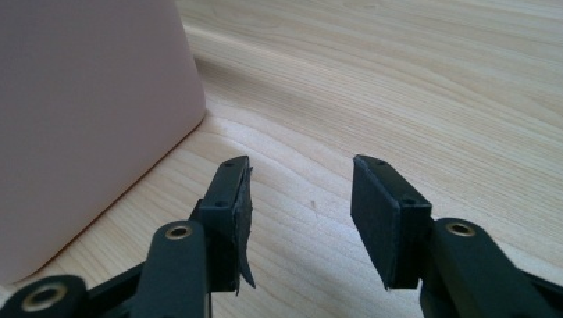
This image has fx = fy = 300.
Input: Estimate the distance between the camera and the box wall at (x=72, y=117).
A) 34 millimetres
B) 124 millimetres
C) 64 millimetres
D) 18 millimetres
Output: B
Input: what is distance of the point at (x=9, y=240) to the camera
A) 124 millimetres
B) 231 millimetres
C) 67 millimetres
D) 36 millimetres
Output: A
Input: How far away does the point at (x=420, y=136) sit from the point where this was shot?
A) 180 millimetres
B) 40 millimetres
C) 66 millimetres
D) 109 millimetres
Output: A
